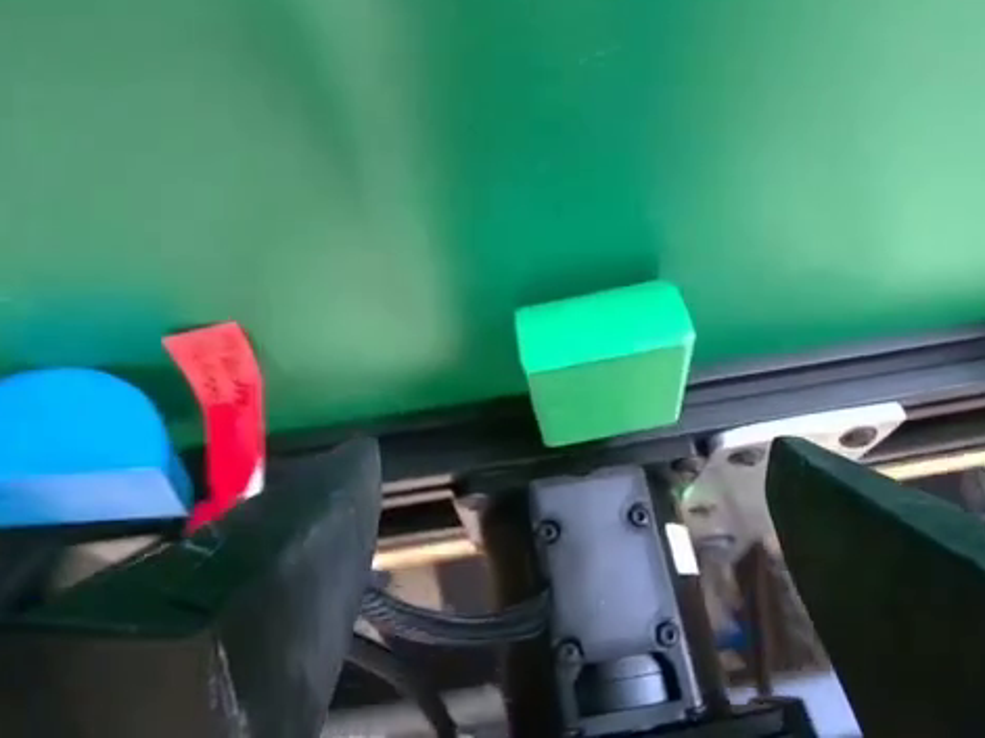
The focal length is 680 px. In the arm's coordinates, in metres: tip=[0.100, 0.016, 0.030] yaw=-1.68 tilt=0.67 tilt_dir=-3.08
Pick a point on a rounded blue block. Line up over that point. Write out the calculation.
Rounded blue block: pixel (53, 446)
Going straight down, the gripper lands at: (550, 247)
Gap right in the picture ≈ -0.101 m
Gap up in the picture ≈ -0.017 m
Picture right, in the arm's axes = (cos(yaw), sin(yaw)) = (cos(-1.68), sin(-1.68)) = (-0.109, -0.994)
Picture up, in the arm's axes = (-sin(yaw), cos(yaw)) = (0.994, -0.109)
Move = gap right × picture right + gap up × picture up = -0.101 × (-0.109, -0.994) + (-0.017) × (0.994, -0.109) = (-0.006, 0.102) m
New position = tip + move = (0.100, 0.016) + (-0.006, 0.102) = (0.094, 0.118) m
Distance to move = √((-0.006)² + 0.102²) = 0.102 m
Lined up before moving (within 0.02 m)? 0.102 ≥ 0.02, so no
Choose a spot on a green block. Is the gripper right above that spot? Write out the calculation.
Green block: pixel (605, 360)
Going straight down, the gripper lands at: (550, 247)
Gap right in the picture ≈ 0.009 m
Gap up in the picture ≈ -0.015 m
Picture right, in the arm's axes = (cos(yaw), sin(yaw)) = (cos(-1.68), sin(-1.68)) = (-0.109, -0.994)
Picture up, in the arm's axes = (-sin(yaw), cos(yaw)) = (0.994, -0.109)
Move = gap right × picture right + gap up × picture up = 0.009 × (-0.109, -0.994) + (-0.015) × (0.994, -0.109) = (-0.016, -0.007) m
New position = tip + move = (0.100, 0.016) + (-0.016, -0.007) = (0.084, 0.009) m
Distance to move = √((-0.016)² + (-0.007)²) = 0.017 m
Lined up (within 0.02 m)? 0.017 < 0.02, so yes
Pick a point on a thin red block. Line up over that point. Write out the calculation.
Thin red block: pixel (218, 400)
Going straight down, the gripper lands at: (550, 247)
Gap right in the picture ≈ -0.073 m
Gap up in the picture ≈ -0.024 m
Picture right, in the arm's axes = (cos(yaw), sin(yaw)) = (cos(-1.68), sin(-1.68)) = (-0.109, -0.994)
Picture up, in the arm's axes = (-sin(yaw), cos(yaw)) = (0.994, -0.109)
Move = gap right × picture right + gap up × picture up = -0.073 × (-0.109, -0.994) + (-0.024) × (0.994, -0.109) = (-0.016, 0.075) m
New position = tip + move = (0.100, 0.016) + (-0.016, 0.075) = (0.084, 0.091) m
Distance to move = √((-0.016)² + 0.075²) = 0.077 m
Lined up before moving (within 0.02 m)? 0.077 ≥ 0.02, so no
